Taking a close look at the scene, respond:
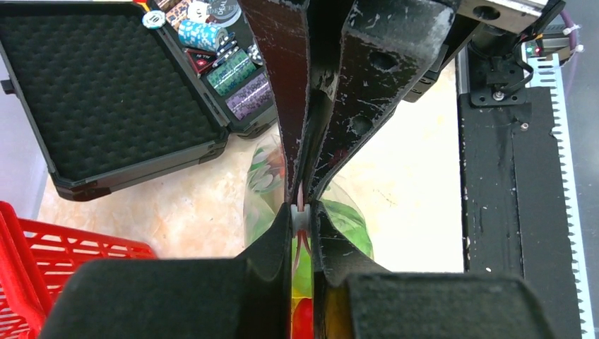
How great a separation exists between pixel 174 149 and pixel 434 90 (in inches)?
15.08

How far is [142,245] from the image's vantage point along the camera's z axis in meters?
0.46

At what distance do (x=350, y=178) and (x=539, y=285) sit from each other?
26.4 cm

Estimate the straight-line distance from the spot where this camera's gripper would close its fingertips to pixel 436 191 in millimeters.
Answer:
326

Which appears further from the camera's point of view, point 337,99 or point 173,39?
point 173,39

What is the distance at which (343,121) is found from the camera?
0.10 m

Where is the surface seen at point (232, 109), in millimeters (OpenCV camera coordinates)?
(-103, -86, 437)

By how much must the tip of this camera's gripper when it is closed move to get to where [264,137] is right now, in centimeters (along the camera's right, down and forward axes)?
(-6.4, -7.1, 33.8)

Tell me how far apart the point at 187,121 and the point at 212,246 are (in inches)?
7.55

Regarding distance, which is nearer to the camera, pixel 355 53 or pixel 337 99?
pixel 355 53

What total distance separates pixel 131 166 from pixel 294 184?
29.6cm

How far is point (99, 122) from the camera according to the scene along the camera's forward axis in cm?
40.0

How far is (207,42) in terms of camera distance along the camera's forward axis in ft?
1.53

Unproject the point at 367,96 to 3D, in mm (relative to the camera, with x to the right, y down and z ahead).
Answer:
(19, -21, 89)

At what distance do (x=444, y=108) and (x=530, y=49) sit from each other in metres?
0.15

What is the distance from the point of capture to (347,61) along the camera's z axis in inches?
3.07

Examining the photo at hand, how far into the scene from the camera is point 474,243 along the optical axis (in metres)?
0.39

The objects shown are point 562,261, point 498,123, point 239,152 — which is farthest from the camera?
point 239,152

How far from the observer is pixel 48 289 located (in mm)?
267

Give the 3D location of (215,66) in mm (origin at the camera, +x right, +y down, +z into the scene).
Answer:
(-136, -157, 462)

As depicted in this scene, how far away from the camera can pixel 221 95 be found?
1.497 ft

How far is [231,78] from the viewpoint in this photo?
0.45 metres

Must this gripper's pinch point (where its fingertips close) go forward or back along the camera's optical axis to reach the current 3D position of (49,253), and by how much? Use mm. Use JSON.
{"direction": "forward", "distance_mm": 147}

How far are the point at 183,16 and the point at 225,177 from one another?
0.27 meters

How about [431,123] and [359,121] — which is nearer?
[359,121]

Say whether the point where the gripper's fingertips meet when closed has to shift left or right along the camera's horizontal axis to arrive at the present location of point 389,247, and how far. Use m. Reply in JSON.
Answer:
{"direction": "right", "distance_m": 0.116}

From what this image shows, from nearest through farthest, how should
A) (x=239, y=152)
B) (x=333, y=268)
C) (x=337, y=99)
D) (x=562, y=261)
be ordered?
1. (x=333, y=268)
2. (x=337, y=99)
3. (x=562, y=261)
4. (x=239, y=152)
